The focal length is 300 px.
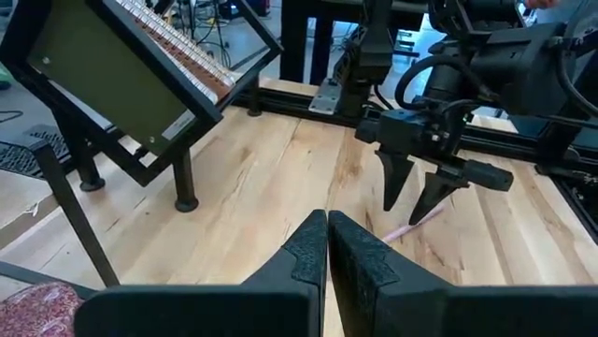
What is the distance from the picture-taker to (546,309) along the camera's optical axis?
3.5cm

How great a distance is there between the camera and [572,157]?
544 millimetres

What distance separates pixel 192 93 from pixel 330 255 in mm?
259

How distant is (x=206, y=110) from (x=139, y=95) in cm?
9.7

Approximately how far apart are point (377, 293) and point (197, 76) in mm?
356

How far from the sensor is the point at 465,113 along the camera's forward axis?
0.325 meters

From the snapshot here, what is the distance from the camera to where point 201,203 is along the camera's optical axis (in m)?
0.400

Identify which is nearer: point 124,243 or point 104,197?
point 124,243

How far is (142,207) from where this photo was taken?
1.264ft

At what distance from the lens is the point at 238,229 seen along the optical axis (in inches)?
14.57

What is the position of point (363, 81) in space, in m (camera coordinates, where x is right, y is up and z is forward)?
(0.111, 0.161, 0.544)

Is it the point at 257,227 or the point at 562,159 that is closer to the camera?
the point at 257,227

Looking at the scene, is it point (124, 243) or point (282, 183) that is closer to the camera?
point (124, 243)

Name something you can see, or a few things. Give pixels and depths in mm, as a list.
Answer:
- pen [400,231]: 389 mm

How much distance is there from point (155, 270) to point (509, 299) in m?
0.344

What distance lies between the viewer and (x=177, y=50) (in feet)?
1.113

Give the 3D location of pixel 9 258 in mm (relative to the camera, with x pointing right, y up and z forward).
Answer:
(-303, -91, 311)

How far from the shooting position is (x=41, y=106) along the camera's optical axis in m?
2.033
